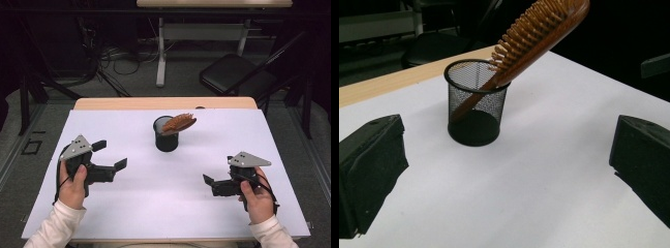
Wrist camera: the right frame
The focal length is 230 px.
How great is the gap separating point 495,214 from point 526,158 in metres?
0.101

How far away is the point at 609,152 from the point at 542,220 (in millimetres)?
180

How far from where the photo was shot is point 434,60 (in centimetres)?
97.8

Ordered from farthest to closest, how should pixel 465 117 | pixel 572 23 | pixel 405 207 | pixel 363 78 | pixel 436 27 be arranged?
pixel 436 27, pixel 363 78, pixel 465 117, pixel 405 207, pixel 572 23

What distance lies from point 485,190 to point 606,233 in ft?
0.487

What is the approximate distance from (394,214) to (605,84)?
0.518 m

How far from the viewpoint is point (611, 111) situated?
46.5 cm

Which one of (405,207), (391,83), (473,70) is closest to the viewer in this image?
(405,207)

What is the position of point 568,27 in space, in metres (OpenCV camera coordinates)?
(0.059, -0.090, 0.212)

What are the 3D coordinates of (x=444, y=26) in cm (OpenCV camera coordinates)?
(-62.1, -101.8, 230.2)

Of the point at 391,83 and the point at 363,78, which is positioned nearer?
the point at 391,83

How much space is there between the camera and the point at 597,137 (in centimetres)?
39.3

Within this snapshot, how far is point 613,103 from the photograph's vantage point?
0.488 meters

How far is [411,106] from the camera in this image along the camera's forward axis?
1.257 feet

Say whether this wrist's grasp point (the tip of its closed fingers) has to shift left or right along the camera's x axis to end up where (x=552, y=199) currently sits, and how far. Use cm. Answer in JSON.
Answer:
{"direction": "right", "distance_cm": 5.7}

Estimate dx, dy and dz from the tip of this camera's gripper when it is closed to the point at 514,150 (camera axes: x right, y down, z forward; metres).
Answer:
(0.011, 0.032, 0.226)

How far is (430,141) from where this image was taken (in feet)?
1.073

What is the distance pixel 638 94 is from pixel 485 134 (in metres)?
0.409

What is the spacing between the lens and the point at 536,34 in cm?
22.9

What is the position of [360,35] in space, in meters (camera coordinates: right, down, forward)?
(-0.957, -0.587, 1.431)

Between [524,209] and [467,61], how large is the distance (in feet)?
0.710

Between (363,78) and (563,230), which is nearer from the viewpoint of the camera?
(563,230)

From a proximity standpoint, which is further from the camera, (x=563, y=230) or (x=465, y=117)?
(x=465, y=117)

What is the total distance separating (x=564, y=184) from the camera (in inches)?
12.09

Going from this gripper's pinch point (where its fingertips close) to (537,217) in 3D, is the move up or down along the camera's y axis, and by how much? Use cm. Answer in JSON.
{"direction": "down", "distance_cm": 10.2}

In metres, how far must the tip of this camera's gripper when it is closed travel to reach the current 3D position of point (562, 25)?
0.150

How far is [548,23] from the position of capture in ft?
0.725
